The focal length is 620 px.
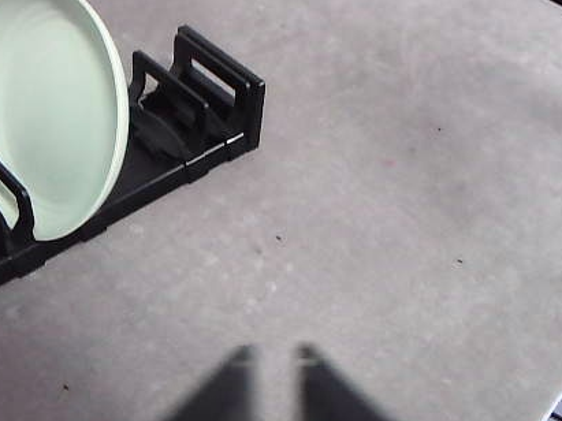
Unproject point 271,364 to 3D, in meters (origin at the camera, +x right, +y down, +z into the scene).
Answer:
(-0.007, 0.117, 0.465)

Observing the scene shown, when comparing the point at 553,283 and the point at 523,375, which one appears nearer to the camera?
the point at 523,375

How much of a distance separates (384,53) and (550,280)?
0.354 meters

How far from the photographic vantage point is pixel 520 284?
551 mm

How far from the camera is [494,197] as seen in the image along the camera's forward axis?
62.4 cm

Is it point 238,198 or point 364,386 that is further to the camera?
point 238,198

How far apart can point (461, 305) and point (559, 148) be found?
26.7 cm

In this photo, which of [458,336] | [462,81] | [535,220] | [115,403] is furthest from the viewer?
[462,81]

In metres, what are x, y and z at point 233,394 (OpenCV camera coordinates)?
(-0.008, 0.032, 0.105)

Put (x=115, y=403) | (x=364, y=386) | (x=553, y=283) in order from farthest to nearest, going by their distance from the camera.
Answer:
(x=553, y=283) → (x=364, y=386) → (x=115, y=403)

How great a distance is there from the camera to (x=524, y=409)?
468 mm

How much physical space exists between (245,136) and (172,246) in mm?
143

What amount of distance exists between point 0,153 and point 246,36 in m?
0.347

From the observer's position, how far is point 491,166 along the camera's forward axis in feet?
2.149

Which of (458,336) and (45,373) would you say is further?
(458,336)

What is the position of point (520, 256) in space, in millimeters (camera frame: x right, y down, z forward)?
(220, 42, 574)

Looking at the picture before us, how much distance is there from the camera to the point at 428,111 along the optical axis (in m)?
0.707

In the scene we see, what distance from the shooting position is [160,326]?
476mm

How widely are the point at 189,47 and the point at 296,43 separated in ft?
0.633

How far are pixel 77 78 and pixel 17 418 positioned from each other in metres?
0.258

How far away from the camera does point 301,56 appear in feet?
2.457

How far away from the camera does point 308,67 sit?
0.735m

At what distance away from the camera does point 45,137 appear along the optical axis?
0.515 metres
